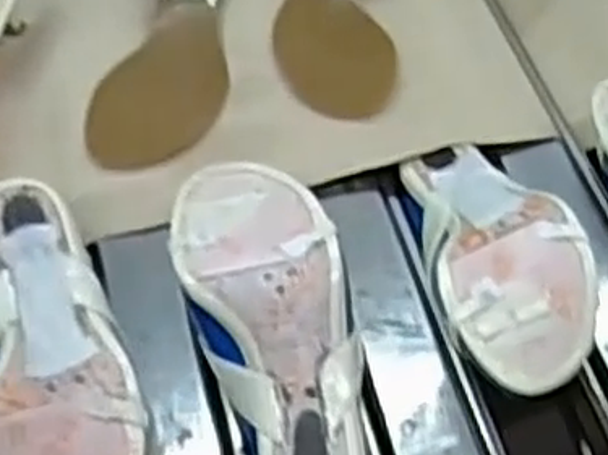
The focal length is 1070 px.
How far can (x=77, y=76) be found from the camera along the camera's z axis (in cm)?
80.8

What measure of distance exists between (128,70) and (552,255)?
1.174ft

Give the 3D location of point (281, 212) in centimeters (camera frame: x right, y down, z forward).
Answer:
(-1.2, -0.8, 62.4)

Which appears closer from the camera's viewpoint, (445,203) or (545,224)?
(545,224)

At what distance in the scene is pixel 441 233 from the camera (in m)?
0.645

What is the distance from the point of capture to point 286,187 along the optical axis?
63.8 cm

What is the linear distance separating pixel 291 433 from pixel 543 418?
14.37 inches

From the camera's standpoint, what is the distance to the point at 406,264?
67.4 cm

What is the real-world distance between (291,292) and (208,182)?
0.101 meters

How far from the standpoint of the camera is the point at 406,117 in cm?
75.4

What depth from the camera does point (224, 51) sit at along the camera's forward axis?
815mm

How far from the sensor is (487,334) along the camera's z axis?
0.564m

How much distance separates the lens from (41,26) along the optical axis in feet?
2.804

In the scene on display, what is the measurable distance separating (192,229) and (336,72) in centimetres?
20.5

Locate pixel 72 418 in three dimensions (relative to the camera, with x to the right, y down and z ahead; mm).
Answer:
(-114, 97, 583)

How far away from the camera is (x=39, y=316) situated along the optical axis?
61.5 centimetres

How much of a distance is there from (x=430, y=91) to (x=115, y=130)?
0.218 meters

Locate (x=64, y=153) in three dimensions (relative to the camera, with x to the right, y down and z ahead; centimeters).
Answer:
(-15.7, -5.1, 76.8)

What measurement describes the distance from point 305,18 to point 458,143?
6.43 inches
